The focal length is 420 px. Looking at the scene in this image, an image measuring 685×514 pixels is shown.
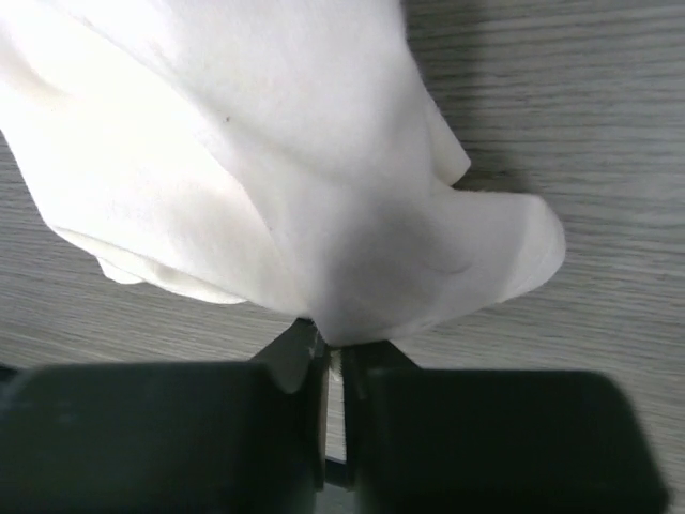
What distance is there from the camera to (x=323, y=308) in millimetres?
111

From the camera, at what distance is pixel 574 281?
125 mm

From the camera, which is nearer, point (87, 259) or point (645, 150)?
point (645, 150)

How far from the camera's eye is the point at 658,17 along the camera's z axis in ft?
0.308

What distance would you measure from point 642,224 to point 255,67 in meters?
0.107

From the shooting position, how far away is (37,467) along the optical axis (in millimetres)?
30

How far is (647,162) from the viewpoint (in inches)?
4.17

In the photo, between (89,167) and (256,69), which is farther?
(89,167)

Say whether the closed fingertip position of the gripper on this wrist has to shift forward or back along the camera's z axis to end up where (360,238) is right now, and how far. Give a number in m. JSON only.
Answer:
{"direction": "back", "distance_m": 0.043}

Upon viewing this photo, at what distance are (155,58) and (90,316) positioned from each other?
0.577ft

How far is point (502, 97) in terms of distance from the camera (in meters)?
0.111

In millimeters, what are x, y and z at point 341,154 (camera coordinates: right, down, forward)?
(-1, -24, 98)

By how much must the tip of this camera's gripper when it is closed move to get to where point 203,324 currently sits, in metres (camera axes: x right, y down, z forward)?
(-0.061, 0.013, 0.042)

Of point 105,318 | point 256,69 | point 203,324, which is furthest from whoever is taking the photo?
point 105,318

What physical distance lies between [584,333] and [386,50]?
10.4 cm

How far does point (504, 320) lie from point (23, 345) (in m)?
0.282

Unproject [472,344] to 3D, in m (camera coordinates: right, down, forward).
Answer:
(0.045, 0.031, 0.147)

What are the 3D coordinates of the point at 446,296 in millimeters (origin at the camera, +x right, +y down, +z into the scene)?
(28, 11, 115)

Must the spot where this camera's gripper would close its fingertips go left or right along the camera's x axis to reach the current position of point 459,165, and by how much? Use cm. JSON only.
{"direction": "right", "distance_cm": 3.4}

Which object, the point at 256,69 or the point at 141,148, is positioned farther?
the point at 141,148

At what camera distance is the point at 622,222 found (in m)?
0.114

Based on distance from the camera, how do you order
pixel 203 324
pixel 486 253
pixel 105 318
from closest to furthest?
pixel 486 253, pixel 203 324, pixel 105 318

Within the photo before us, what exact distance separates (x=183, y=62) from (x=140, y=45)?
0.010 m

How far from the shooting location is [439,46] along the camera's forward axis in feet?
0.364

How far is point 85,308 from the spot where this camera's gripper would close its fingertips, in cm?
15.0

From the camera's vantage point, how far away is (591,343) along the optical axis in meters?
0.131
